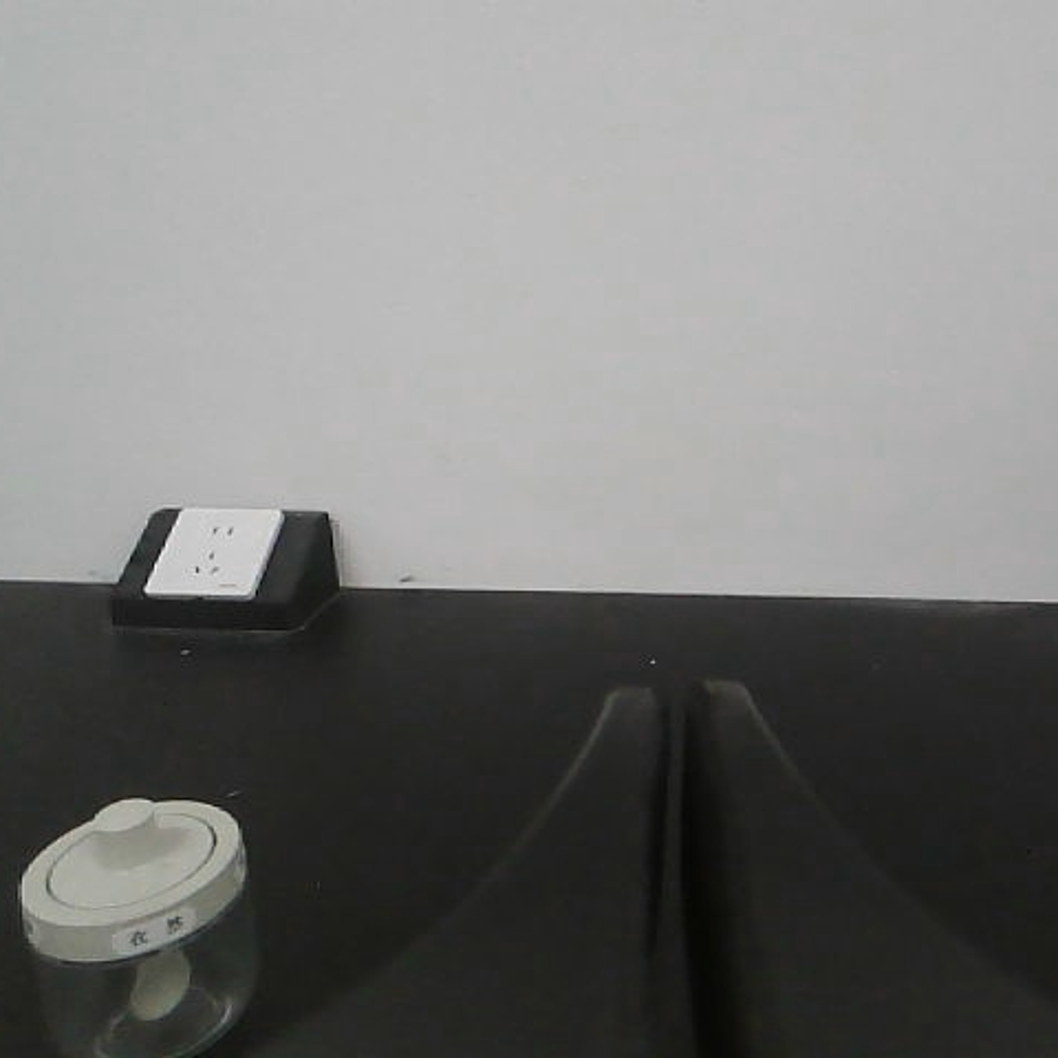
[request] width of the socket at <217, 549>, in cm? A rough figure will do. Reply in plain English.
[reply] Somewhere near 9 cm.
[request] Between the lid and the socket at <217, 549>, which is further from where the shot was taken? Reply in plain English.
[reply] The socket is further.
